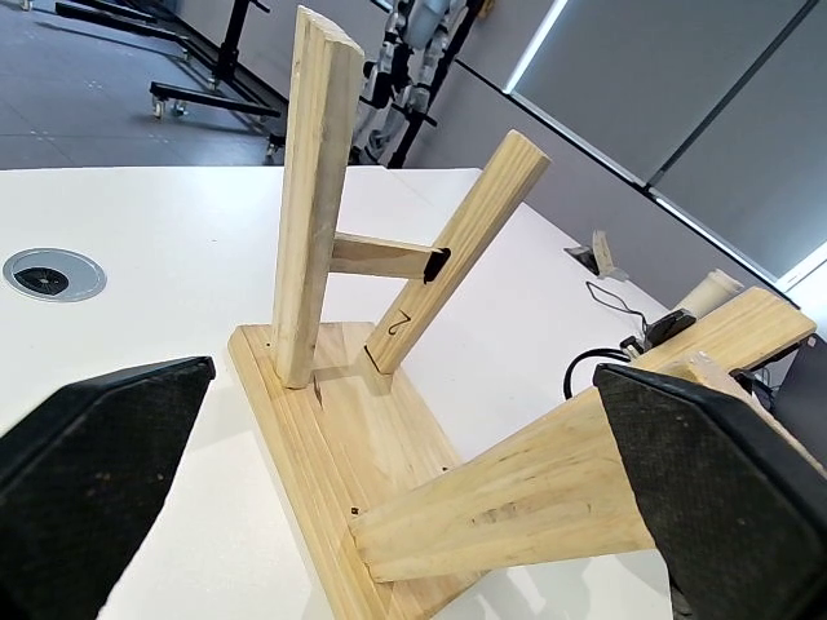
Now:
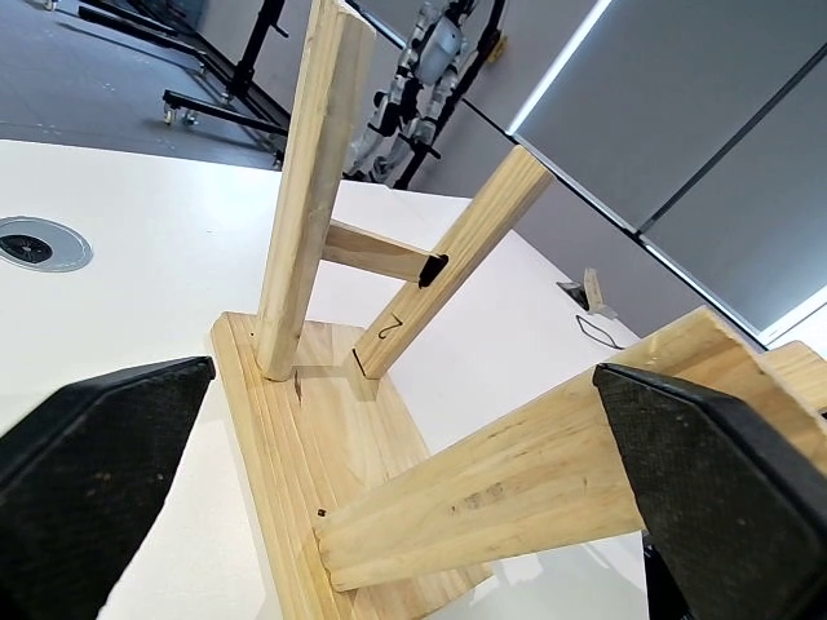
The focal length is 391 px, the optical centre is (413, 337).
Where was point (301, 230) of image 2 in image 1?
[306, 249]
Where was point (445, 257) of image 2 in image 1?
[447, 251]
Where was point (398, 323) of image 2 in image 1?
[407, 319]
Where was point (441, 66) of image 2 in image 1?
[430, 28]
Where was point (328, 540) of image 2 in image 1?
[364, 539]
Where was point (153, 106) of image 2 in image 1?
[141, 100]
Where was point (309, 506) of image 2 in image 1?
[342, 506]
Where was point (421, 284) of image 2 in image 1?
[426, 280]
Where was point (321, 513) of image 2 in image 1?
[354, 511]
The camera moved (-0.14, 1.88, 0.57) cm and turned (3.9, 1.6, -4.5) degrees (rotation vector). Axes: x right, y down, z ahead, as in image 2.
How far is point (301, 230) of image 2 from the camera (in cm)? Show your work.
In image 1: (306, 249)
Lens distortion: small
Without the rotation = (306, 249) rotated by (-3.9, -1.6, 4.5) degrees = (302, 268)
Parallax in y = 268 - 230 = 38 px
Pixels from centre = 268 - 337 = -69 px
Depth = (focal length * move down - pixels from centre * move ahead) / parallax = (391 * 1.88 - (-69) * 0.57) / 38 = (735.08 - (-39.33)) / 38 = 774.41 / 38 = 20.4 cm
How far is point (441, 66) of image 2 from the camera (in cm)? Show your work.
In image 1: (430, 28)
Lens distortion: small
Without the rotation = (430, 28) rotated by (-3.9, -1.6, 4.5) degrees = (440, 71)
Parallax in y = 71 - 66 = 5 px, too small to triangulate
Estimated depth ≈ 183.7 cm
